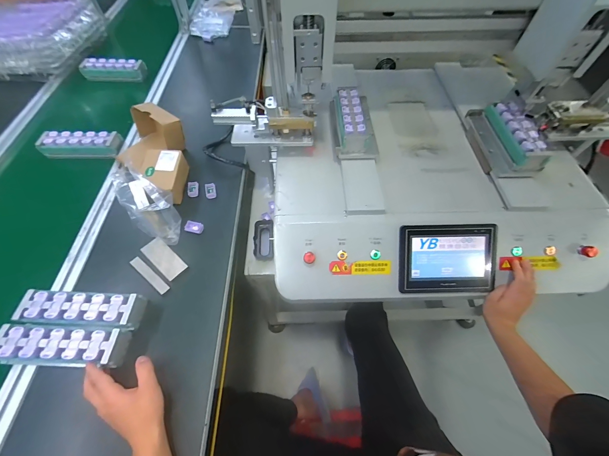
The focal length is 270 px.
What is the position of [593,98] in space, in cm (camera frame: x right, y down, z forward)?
(59.0, -26.4, 54.3)

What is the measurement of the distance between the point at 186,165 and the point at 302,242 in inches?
14.53

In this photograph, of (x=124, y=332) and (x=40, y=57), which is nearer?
(x=124, y=332)

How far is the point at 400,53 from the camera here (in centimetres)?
88.2

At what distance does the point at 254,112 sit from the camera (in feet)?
1.918

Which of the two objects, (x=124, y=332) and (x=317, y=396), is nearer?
(x=124, y=332)

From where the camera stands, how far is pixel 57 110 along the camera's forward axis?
3.295 feet

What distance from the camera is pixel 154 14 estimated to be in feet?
4.295

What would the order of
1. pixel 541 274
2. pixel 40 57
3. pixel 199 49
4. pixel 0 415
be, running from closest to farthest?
1. pixel 0 415
2. pixel 541 274
3. pixel 40 57
4. pixel 199 49

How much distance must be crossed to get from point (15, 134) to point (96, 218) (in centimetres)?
43.7

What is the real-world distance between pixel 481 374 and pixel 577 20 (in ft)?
3.931

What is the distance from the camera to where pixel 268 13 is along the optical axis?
43.6 cm

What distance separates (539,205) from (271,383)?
1118mm

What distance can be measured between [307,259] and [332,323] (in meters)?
0.638

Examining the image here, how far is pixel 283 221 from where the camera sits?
22.11 inches

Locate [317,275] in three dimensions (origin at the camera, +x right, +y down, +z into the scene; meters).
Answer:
(0.028, 0.101, 0.565)

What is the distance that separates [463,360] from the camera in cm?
113.6

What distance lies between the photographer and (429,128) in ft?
2.287

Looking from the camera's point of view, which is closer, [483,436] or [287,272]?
[287,272]

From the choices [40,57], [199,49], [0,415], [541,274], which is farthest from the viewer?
[199,49]

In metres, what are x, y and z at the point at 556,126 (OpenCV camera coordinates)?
(0.561, -0.225, 0.593)

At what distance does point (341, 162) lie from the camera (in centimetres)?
62.7

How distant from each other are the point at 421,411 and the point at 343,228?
442 millimetres
